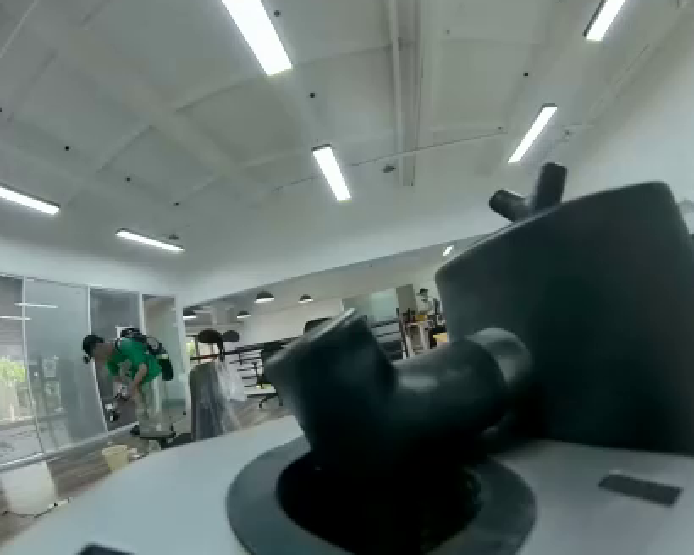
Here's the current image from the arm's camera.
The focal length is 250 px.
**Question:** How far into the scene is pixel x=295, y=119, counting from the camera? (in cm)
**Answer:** Looks like 292.0 cm.

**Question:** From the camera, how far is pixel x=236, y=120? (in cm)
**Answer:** It's roughly 281.8 cm from the lens.

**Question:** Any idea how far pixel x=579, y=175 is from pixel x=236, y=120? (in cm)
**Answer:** They're about 569.8 cm apart.

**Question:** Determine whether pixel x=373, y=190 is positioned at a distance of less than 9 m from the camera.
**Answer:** Yes

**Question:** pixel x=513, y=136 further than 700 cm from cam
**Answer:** No

